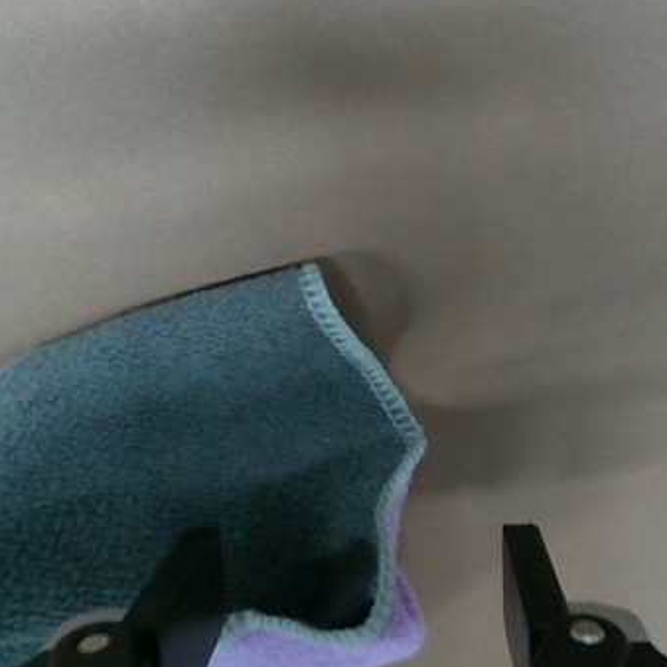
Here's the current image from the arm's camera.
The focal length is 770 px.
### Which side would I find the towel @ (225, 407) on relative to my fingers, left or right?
Left

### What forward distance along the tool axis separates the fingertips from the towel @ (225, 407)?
26 mm

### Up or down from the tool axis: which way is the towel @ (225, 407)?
Up

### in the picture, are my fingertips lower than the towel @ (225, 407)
Yes

